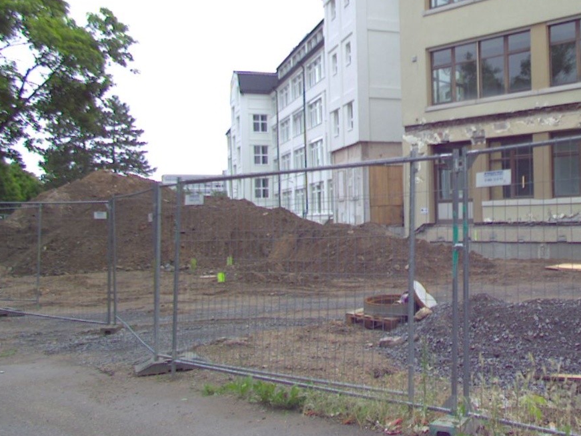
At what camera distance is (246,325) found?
1084cm

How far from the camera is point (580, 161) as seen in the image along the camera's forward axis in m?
23.9

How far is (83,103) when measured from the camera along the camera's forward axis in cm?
2281

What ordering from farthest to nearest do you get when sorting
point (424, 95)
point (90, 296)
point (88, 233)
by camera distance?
point (424, 95) > point (88, 233) > point (90, 296)

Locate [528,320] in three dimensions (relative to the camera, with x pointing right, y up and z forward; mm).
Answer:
(2635, -1102, 7070)

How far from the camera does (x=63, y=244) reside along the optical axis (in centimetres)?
2407

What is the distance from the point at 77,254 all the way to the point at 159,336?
43.3 ft

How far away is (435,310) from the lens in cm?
845

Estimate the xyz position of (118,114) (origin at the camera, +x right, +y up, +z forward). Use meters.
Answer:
(-19.89, 11.98, 83.74)

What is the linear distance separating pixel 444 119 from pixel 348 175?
16.7m

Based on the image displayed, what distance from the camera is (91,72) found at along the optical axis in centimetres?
2255

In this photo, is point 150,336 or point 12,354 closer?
point 12,354

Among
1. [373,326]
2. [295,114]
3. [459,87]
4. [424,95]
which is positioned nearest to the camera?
[373,326]

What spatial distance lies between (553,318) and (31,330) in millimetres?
8344

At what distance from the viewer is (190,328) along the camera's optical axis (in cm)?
1068

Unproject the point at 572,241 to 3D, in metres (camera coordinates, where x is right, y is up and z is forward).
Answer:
(10.73, -0.87, 24.00)

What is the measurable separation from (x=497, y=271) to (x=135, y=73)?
1457cm

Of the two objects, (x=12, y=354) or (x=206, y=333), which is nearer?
(x=12, y=354)

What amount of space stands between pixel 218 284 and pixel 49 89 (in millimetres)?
8731

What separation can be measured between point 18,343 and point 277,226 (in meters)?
12.8

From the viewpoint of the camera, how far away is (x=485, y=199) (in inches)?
1062

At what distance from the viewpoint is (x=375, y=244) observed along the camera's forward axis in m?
18.7

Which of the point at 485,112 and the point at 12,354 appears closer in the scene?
the point at 12,354
